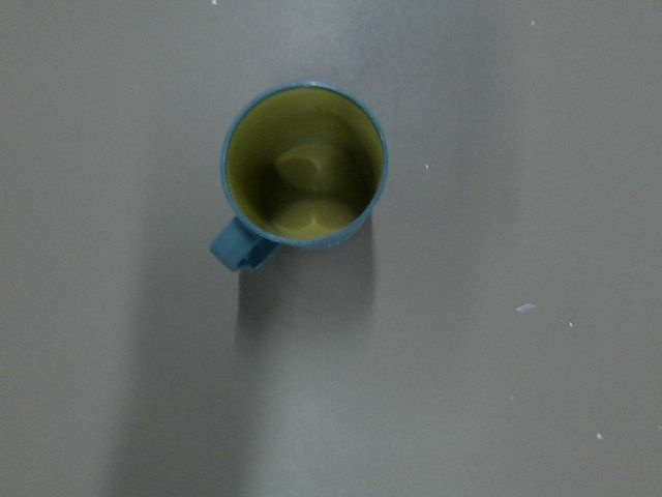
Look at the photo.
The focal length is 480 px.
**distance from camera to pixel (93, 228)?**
32.9 cm

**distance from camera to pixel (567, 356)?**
31.2 cm

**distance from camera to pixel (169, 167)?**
33.1 cm

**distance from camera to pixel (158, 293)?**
32.5 cm

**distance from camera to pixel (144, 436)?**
31.5 cm

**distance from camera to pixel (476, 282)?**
32.0 cm

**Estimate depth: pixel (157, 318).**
32.3 cm

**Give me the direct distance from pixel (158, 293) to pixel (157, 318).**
1.7 cm

